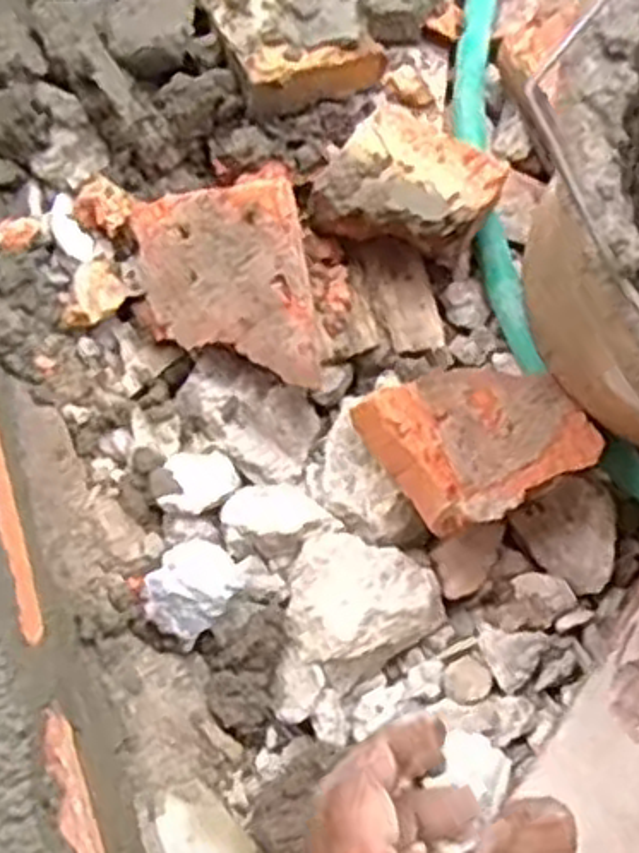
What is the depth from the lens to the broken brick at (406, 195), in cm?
53.7
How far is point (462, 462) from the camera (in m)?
0.471
